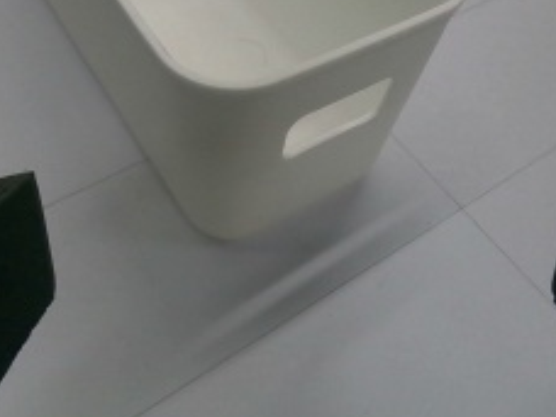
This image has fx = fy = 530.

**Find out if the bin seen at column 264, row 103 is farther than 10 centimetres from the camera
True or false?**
true

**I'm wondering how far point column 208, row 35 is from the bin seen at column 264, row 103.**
about 15.1 centimetres

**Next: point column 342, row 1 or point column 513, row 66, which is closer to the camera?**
point column 342, row 1

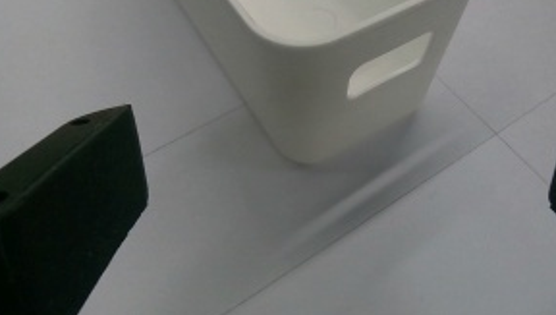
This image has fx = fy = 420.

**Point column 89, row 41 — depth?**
about 27.3 centimetres

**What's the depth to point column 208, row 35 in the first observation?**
about 27.1 centimetres

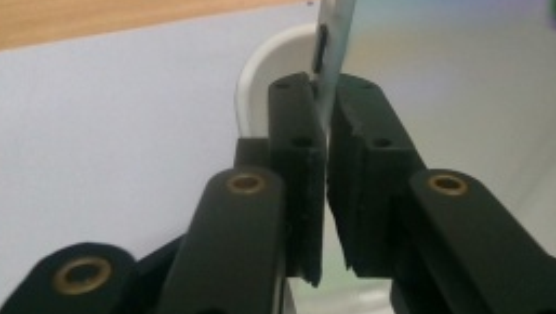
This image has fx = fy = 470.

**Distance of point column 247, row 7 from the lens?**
about 26.2 centimetres

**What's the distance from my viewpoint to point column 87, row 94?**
about 21.3 centimetres

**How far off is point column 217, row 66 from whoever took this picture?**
about 22.1 centimetres

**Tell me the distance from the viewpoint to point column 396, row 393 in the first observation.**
about 18.5 centimetres

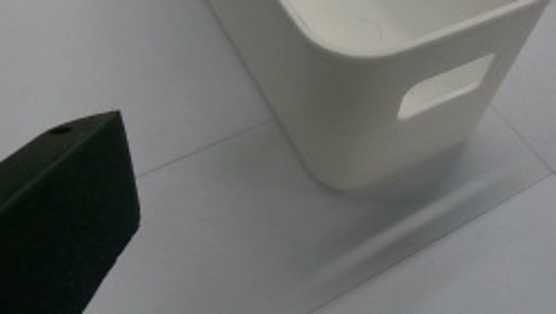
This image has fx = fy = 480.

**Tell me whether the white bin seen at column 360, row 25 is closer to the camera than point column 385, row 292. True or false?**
false

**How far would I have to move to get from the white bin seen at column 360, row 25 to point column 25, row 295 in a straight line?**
about 24.1 centimetres

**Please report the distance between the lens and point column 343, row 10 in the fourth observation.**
about 28.2 centimetres

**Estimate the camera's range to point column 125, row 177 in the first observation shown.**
about 22.4 centimetres

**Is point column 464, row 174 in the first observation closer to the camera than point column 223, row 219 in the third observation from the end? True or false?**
false

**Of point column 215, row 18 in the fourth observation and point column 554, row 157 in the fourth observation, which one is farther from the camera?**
point column 215, row 18 in the fourth observation

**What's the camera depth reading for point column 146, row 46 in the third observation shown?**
about 22.4 centimetres

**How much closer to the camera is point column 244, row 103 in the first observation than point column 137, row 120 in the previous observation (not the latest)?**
7.5 centimetres

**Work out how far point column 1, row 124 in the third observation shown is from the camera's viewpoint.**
about 20.5 centimetres

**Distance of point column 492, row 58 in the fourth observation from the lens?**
about 16.6 centimetres

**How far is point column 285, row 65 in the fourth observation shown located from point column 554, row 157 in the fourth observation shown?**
about 14.2 centimetres

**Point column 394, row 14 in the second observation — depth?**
about 13.3 centimetres

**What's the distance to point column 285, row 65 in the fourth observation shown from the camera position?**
about 17.8 centimetres

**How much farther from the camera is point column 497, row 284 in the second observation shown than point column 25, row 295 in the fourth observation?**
10.8 centimetres

